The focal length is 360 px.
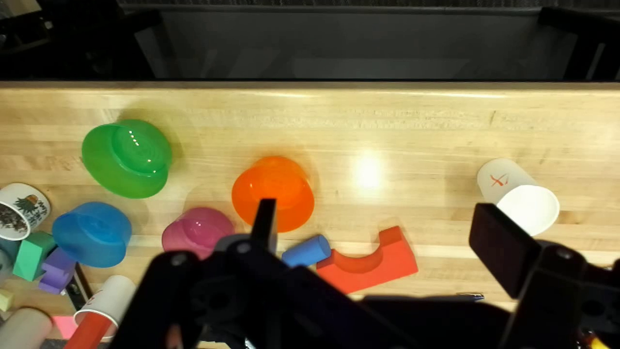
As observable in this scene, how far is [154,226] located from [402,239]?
409 mm

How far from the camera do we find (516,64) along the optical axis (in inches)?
53.51

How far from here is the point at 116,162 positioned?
530 mm

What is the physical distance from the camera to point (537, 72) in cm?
137.4

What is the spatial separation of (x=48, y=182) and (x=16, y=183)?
56 millimetres

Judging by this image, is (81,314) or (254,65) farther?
(254,65)

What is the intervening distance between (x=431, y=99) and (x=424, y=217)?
195 millimetres

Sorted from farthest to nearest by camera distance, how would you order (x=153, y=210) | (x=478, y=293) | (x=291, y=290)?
(x=478, y=293)
(x=153, y=210)
(x=291, y=290)

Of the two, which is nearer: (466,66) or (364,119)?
(364,119)

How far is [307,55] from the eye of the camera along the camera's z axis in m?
1.385

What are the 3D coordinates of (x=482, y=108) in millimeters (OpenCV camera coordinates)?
(223, -86, 462)

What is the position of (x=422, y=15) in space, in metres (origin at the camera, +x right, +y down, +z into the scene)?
(0.406, -0.579, 1.292)

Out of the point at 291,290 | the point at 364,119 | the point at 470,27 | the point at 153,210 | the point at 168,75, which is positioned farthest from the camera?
the point at 168,75

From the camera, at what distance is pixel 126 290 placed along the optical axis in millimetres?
673

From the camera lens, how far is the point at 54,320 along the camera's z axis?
763 mm

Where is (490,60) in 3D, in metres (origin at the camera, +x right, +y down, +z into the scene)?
(0.690, -0.435, 1.358)

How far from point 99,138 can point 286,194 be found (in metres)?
0.273

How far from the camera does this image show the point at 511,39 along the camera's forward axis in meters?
1.316

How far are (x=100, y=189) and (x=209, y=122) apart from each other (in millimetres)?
229

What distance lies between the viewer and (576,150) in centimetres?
48.2

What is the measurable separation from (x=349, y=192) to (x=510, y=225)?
409mm

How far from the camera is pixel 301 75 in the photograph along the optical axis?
4.667ft

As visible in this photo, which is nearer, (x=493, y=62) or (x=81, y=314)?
(x=81, y=314)
